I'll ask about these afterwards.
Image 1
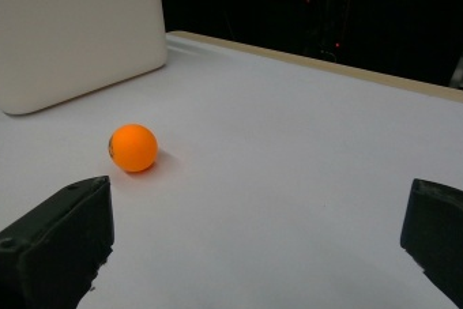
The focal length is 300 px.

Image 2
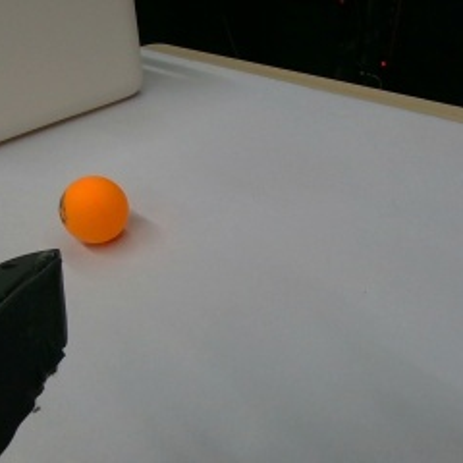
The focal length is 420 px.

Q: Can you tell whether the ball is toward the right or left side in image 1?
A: Left
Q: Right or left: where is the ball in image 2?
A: Left
